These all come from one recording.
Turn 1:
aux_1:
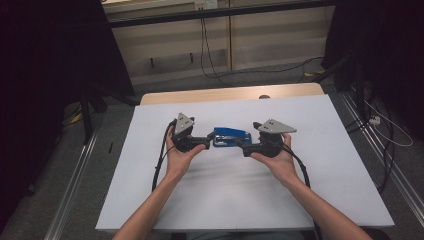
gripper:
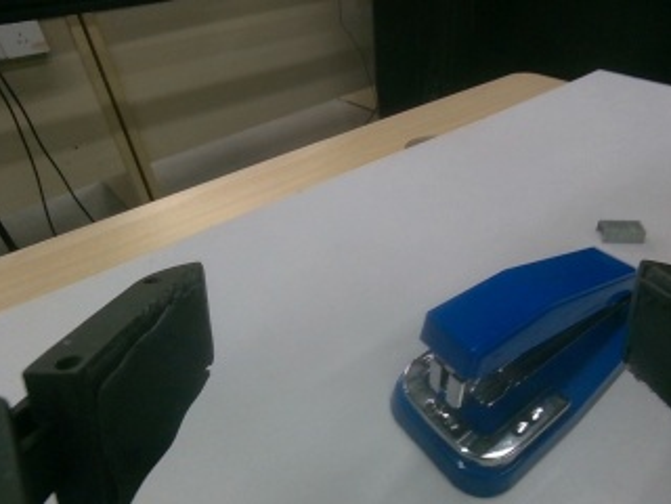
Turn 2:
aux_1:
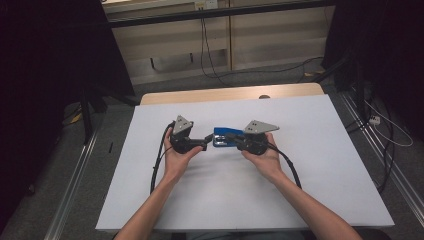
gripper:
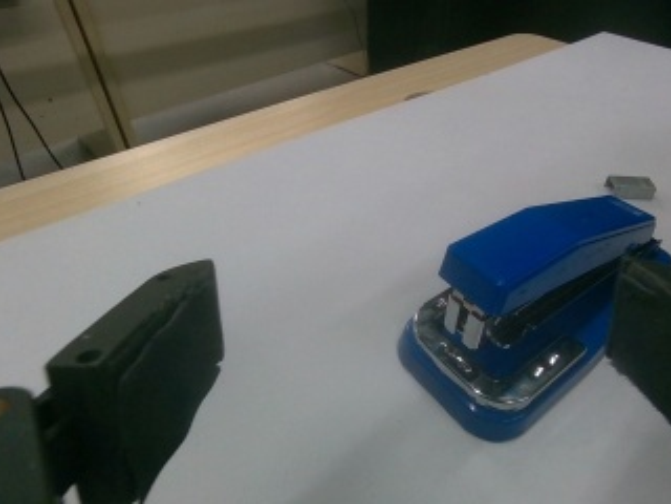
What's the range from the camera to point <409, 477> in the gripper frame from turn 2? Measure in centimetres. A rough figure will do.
14 cm.

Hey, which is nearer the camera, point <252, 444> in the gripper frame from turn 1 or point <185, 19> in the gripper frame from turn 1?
Point <252, 444> in the gripper frame from turn 1.

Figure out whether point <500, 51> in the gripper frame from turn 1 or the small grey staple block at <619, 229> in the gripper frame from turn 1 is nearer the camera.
The small grey staple block at <619, 229> in the gripper frame from turn 1.

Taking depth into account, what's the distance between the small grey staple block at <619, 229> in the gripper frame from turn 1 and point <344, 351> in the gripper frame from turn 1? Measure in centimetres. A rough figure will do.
18 cm.

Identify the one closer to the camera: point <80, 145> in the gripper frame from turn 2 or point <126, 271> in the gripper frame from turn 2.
Point <126, 271> in the gripper frame from turn 2.

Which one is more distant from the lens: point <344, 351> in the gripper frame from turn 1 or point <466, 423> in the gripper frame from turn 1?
Point <344, 351> in the gripper frame from turn 1.

